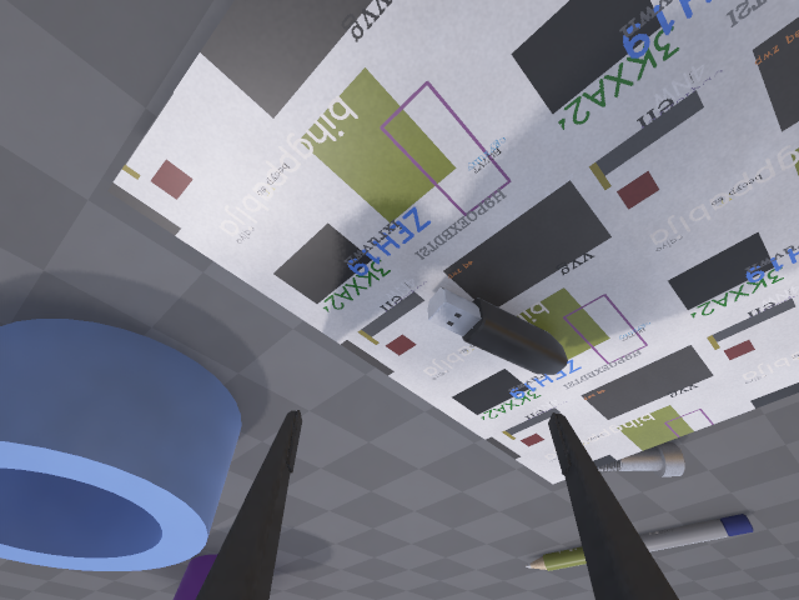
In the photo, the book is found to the right of the gripper.
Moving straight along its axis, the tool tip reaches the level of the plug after 0.010m.
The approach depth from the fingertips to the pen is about 0.033m.
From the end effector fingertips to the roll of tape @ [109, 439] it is 0.099m.
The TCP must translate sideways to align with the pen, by 0.159m to the right.
